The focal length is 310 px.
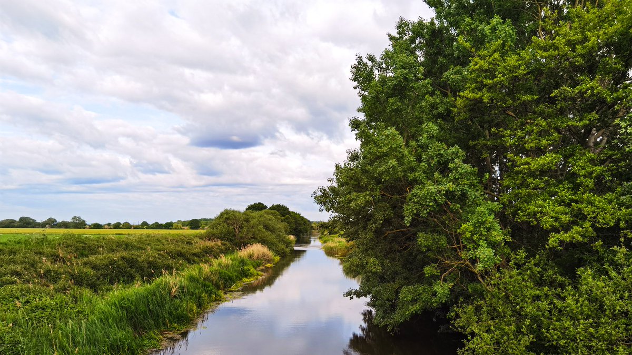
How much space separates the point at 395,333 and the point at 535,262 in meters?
8.51

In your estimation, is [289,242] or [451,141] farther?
[289,242]

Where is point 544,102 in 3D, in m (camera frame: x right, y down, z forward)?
(9.61, -3.14, 13.20)

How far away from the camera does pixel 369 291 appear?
52.6 feet

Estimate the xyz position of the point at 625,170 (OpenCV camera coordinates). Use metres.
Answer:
(10.57, -0.25, 10.71)

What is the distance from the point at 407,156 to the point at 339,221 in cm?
498

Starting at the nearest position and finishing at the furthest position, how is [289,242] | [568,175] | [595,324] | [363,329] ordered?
[595,324] < [568,175] < [363,329] < [289,242]

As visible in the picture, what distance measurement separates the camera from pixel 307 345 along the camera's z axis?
1526 centimetres

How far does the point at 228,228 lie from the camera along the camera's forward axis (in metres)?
43.5

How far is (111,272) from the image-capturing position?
2033 cm

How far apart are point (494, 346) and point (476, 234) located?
3.66m

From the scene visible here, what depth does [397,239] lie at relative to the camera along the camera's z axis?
16609 millimetres

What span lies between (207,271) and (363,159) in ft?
51.6

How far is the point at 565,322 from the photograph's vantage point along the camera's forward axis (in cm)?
875

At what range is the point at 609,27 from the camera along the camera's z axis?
10961 mm

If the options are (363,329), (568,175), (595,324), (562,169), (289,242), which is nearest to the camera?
(595,324)

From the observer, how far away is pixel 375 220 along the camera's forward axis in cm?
1429

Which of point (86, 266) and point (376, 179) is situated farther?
point (86, 266)

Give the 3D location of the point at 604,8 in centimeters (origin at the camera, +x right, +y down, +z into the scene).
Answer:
(1031, -603, 1121)

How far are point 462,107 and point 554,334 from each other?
30.3 feet

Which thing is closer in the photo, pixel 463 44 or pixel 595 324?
pixel 595 324

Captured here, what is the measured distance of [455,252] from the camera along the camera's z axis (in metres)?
13.6

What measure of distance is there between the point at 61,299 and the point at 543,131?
21.8 meters
